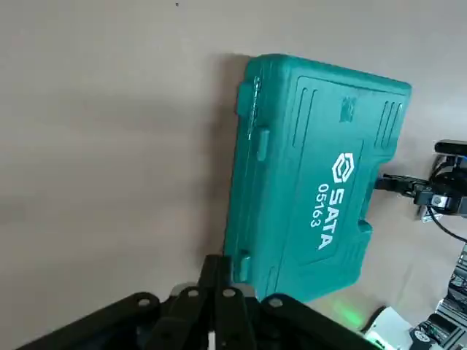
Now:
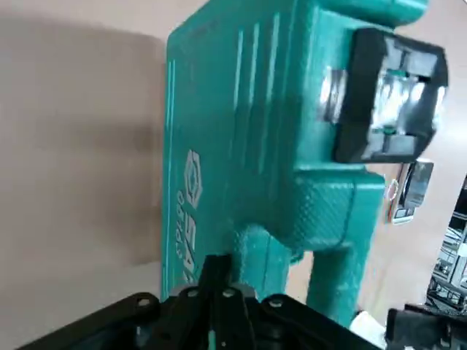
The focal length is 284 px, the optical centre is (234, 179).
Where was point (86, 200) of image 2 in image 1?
[141, 213]
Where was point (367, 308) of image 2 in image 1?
[390, 304]
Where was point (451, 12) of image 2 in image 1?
out of view
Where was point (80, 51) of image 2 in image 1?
[139, 66]
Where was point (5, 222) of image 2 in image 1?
[69, 237]
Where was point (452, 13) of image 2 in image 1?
out of view
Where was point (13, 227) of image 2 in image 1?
[76, 241]
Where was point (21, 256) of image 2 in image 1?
[82, 268]
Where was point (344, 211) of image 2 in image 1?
out of view
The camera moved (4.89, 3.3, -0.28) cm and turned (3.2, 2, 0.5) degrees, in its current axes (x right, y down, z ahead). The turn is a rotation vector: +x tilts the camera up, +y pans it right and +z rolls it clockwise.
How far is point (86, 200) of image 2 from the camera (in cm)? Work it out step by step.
In image 1: (141, 213)
Lens distortion: small
Corrected for the turn = (141, 213) rotated by (-3.2, -2, -0.5) degrees = (129, 231)
Disparity in x = 129 − 86 = 43 px
Pixels from centre = 129 − 234 = -105 px
Depth = (focal length × move right − pixels from centre × move ahead) / disparity = (284 × 4.89 − (-105) × (-0.28)) / 43 = (1388.76 − 29.4) / 43 = 1359.36 / 43 = 31.6 cm
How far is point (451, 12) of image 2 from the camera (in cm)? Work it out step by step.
In image 1: out of view, so can't triangulate
Depth by eye ≈ 67.2 cm
